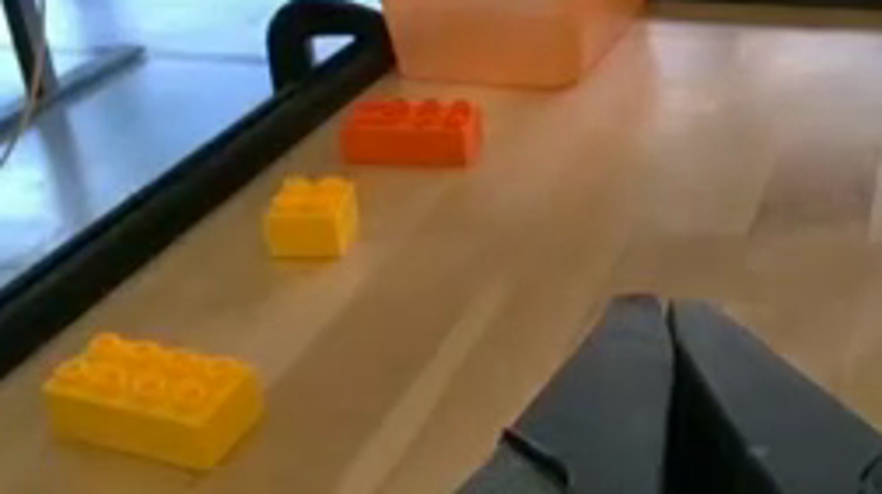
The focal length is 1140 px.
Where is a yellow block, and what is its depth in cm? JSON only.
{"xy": [148, 401], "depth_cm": 36.2}
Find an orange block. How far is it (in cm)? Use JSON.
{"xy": [397, 131], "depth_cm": 56.5}
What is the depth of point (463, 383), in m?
0.39
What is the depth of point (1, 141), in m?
2.64
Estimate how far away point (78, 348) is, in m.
0.43
